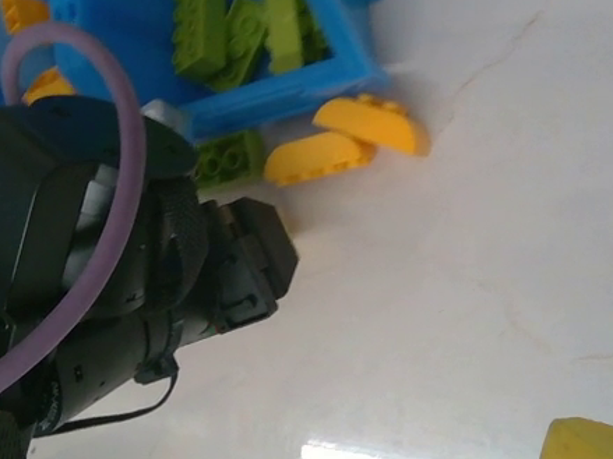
**Question:** Suppose I mirror this picture across its vertical axis. Would the lime green lego located at (200, 0) then appear on the left or right?
**Answer:** Right.

**Question:** If the small orange-yellow studded plastic brick located at (24, 10) were nudged slightly to the left from the camera's view, would the small orange-yellow studded plastic brick located at (24, 10) and the lime green brick located at (247, 28) end up further apart or closer together?
**Answer:** Further apart.

**Question:** After rotating this photo by 360 degrees, is the small orange-yellow studded plastic brick located at (24, 10) to the left or right of the lime green lego located at (200, 0)?
**Answer:** Left.

